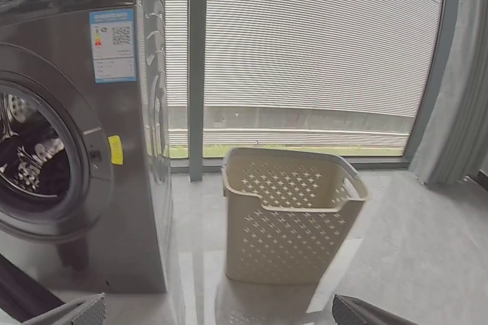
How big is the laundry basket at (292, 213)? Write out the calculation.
Real size ≈ 41.0 cm
Edge pixels: (289, 284), (296, 151)
Size in the image = sqrt((296 - 289)^2 + (284 - 151)^2) = 133 px
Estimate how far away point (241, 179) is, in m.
0.790
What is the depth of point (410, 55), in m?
1.076
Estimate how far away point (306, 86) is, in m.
1.138
